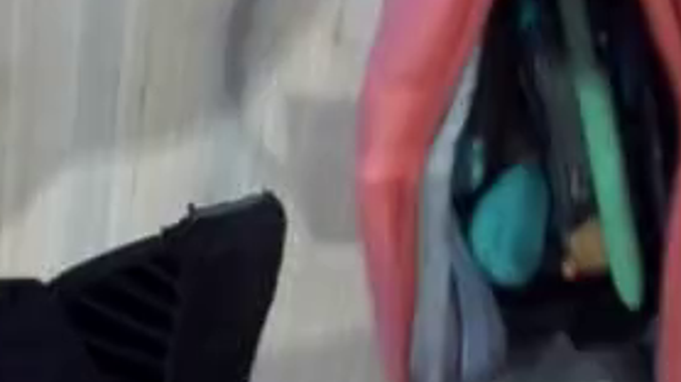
[request] Between the spot at (334, 295) and the spot at (290, 106), how far is it, in cm? Round it.
[reply] 7 centimeters
[request] Is the spot at (459, 275) more than 20 centimeters from where the picture was taken?
[reply] yep
[request] Please compare the spot at (334, 295) and the spot at (542, 67) and say which is nearer to the camera.
[reply] the spot at (542, 67)
[request] Less than 57 centimeters between the lens and the spot at (665, 157)?
[reply] yep
